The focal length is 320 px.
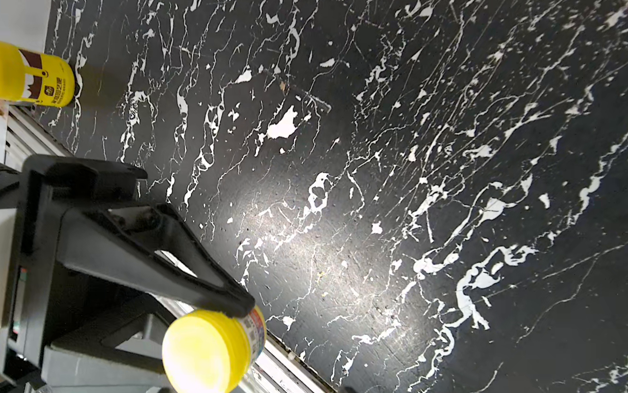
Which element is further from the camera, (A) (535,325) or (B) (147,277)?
(A) (535,325)

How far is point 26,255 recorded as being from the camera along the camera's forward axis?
0.361ft

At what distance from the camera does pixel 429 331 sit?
0.337m

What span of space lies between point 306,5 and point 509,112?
0.697 feet

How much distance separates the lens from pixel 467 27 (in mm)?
308

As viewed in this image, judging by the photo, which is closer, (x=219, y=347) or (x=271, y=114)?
(x=219, y=347)

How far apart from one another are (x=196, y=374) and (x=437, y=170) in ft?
0.910

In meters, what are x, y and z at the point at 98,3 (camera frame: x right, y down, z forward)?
(-0.317, -0.264, 0.436)

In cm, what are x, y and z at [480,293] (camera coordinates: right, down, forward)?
(15.1, 8.6, 32.1)

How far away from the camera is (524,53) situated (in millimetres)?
299

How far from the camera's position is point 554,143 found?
297 mm

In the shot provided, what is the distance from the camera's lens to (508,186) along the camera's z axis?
30.8cm

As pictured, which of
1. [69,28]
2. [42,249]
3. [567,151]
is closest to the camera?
[42,249]

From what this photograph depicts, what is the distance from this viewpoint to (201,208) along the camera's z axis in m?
0.412

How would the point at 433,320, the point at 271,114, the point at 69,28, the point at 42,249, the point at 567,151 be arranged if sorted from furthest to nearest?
the point at 69,28 > the point at 271,114 > the point at 433,320 > the point at 567,151 > the point at 42,249

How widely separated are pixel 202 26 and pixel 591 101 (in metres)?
0.379

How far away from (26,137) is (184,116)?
1.268ft

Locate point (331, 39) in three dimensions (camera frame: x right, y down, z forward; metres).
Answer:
(0.014, -0.147, 0.342)

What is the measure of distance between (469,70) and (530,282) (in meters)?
0.180

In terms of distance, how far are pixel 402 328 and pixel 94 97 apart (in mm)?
530

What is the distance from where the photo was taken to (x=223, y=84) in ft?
1.260

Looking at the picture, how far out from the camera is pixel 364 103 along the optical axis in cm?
33.8
